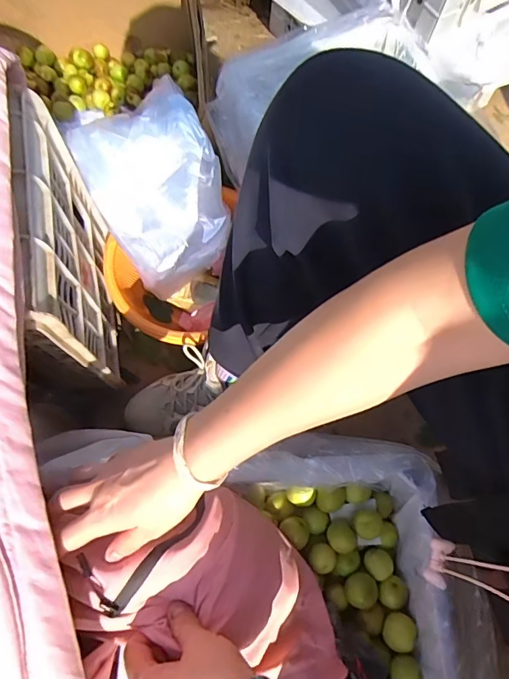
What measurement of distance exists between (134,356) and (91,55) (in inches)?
23.54

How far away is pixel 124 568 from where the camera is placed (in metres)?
0.350

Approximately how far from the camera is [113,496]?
334 millimetres

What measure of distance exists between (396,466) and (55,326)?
14.58 inches

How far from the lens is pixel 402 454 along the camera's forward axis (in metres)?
0.461

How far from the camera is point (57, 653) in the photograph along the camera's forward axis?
0.290 metres

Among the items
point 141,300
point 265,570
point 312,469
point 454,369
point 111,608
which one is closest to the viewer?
point 454,369

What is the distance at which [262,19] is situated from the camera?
1034mm

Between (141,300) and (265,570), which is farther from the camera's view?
(141,300)

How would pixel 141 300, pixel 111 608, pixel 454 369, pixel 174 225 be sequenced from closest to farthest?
pixel 454 369, pixel 111 608, pixel 174 225, pixel 141 300

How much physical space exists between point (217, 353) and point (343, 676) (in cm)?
34.8

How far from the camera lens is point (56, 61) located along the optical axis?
88.0cm

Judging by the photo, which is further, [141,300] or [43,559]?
[141,300]

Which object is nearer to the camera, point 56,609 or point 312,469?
point 56,609

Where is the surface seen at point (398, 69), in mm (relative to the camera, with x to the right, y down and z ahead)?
(100, -188, 307)

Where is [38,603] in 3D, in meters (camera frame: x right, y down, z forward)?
(-0.144, 0.177, 0.296)

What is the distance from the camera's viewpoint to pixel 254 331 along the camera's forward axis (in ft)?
1.551

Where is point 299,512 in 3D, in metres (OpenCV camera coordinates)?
(0.051, 0.195, 0.500)

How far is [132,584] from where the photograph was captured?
34.8 cm

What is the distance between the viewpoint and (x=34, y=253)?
43.5 centimetres

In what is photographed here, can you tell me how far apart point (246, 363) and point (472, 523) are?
0.278 m

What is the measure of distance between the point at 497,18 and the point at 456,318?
2.534ft

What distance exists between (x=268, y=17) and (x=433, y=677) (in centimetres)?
122.3
